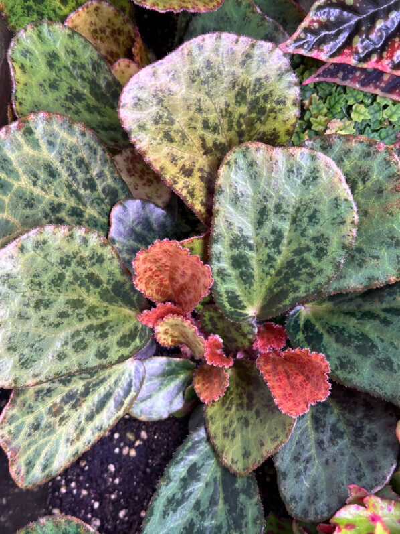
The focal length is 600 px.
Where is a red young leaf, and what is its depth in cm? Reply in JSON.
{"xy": [172, 275], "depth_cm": 31.6}
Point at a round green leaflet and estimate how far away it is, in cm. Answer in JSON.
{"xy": [209, 109], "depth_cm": 31.0}
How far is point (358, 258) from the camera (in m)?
0.311
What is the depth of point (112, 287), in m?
0.314
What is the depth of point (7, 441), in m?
0.308
